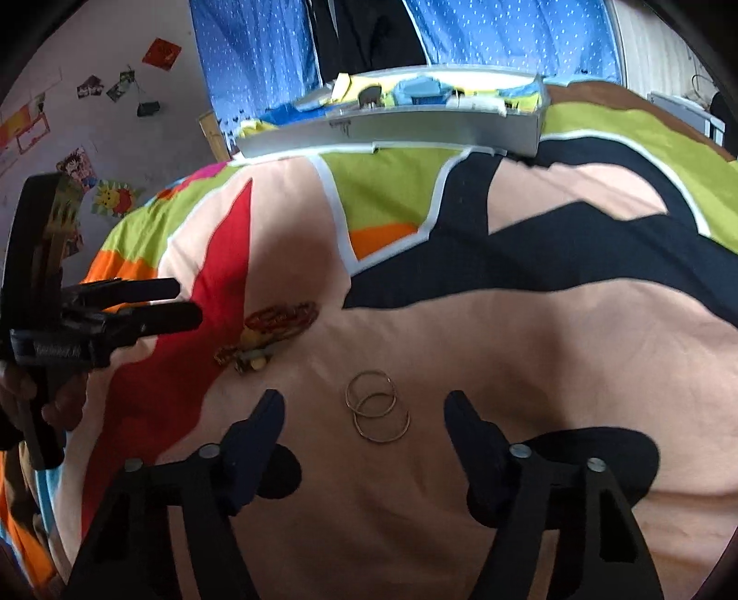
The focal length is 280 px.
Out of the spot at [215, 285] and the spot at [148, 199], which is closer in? the spot at [215, 285]
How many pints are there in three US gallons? There are 24 US pints in three US gallons.
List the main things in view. two thin rings, a reddish beaded bundle, a shallow grey tray of items, a hand with a black gripper, blue curtains, pictures on the wall, patterned bedding
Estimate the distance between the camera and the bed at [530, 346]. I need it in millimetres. 131 mm
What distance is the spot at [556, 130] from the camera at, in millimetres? 176 mm
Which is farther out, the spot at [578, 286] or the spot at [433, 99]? the spot at [433, 99]
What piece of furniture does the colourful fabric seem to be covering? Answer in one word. Bed
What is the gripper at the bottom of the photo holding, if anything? The gripper is open and isn't holding anything.
